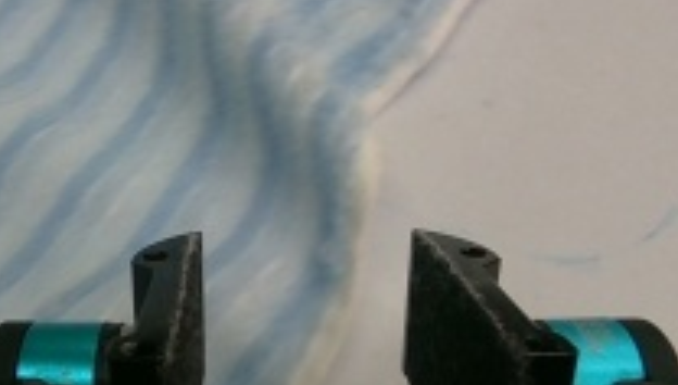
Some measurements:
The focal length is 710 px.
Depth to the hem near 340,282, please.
Looks like 15.1 cm.
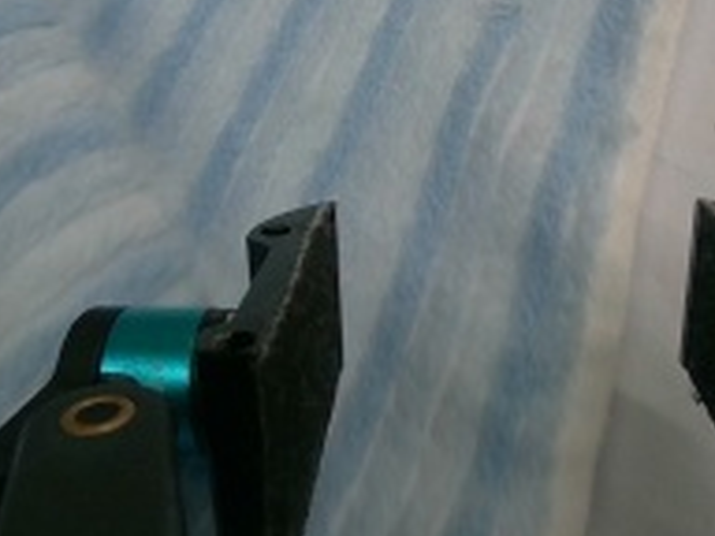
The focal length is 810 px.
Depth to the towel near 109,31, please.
Looks like 16.0 cm.
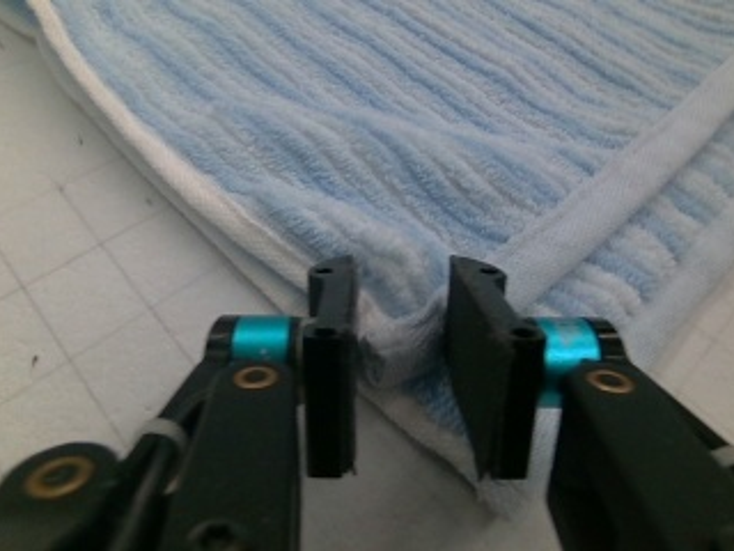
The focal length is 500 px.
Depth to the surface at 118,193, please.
Looks like 13.1 cm.
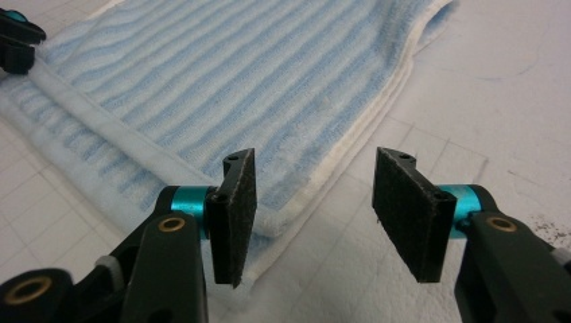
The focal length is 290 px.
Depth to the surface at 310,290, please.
Looks like 11.5 cm.
